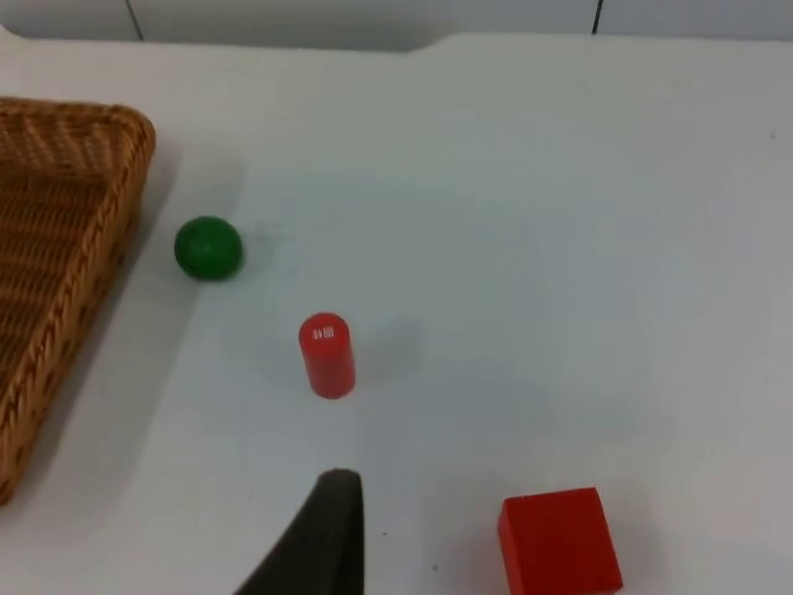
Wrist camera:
Could you check which is nearer to the camera, the green ball or the red cube?
=> The red cube
Edge to edge, how wide is the red cylinder?
=> Approximately 1.1 in
Can you estimate how wide the green ball actually is?
=> Approximately 1.7 in
depth from camera for the red cylinder
=> Approximately 16.8 in
What distance separates the red cube at (558, 548) from the red cylinder at (326, 341)?
=> Approximately 6.5 in
